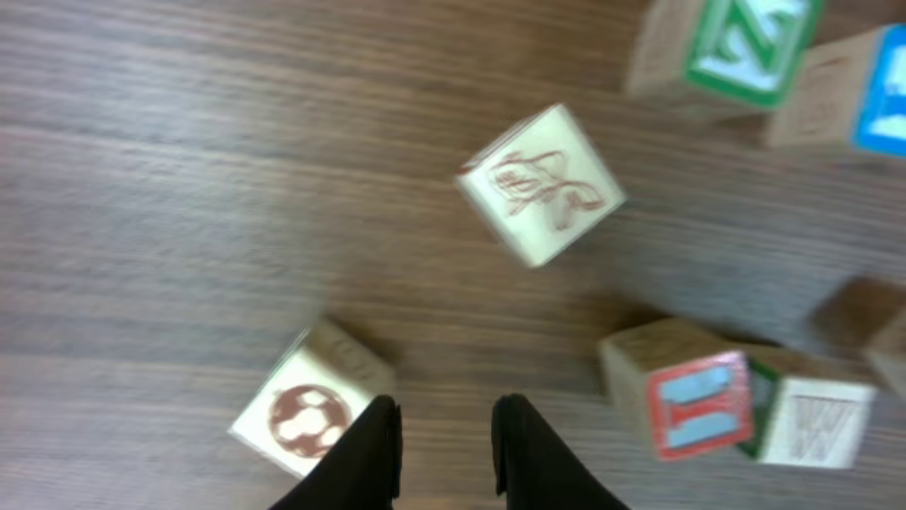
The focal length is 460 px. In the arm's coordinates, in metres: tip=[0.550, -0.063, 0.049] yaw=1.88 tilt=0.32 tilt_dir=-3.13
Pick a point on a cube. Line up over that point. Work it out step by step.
Cube: at (542, 190)
Going straight down, the gripper lands at: (435, 330)
Error right in the picture ≈ 0.025 m
Error up in the picture ≈ 0.046 m
Picture right, in the arm's axes = (cos(yaw), sin(yaw)) = (cos(1.88), sin(1.88)) = (-0.304, 0.953)
Picture up, in the arm's axes = (-sin(yaw), cos(yaw)) = (-0.953, -0.304)
Move = error right × picture right + error up × picture up = 0.025 × (-0.304, 0.953) + 0.046 × (-0.953, -0.304) = (-0.051, 0.010) m
Goal = tip + move = (0.550, -0.063) + (-0.051, 0.010) = (0.499, -0.053) m
Distance to move = √((-0.051)² + 0.010²) = 0.052 m
Lined up to begin with (within 0.02 m)? 0.052 ≥ 0.02, so no
